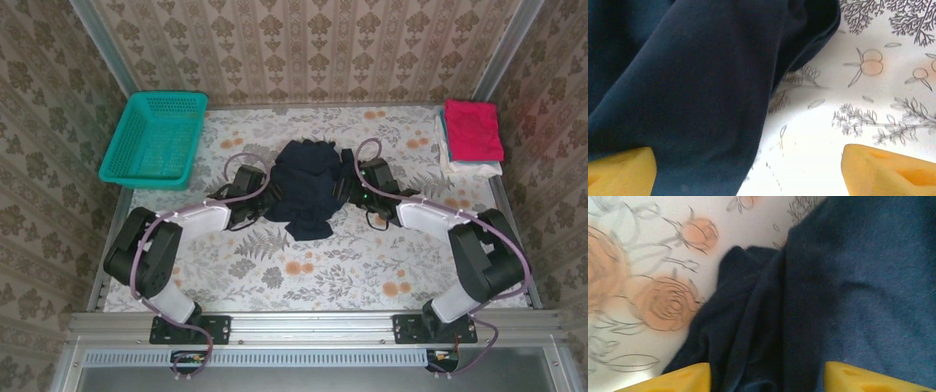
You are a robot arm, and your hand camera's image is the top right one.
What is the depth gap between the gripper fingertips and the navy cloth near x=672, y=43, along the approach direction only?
1.2 centimetres
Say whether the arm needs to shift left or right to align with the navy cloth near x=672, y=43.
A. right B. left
B.
